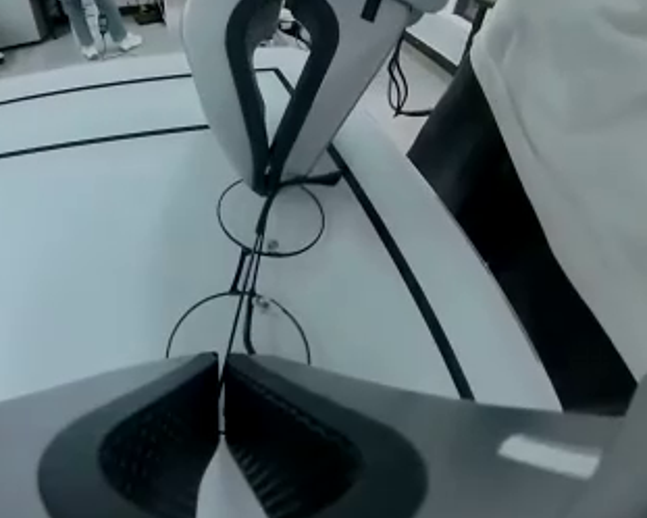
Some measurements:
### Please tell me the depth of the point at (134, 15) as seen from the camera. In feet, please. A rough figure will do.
6 feet

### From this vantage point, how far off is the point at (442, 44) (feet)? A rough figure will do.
8 feet

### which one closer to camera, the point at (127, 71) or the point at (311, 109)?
The point at (311, 109)

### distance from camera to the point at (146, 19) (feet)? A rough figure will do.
6 feet

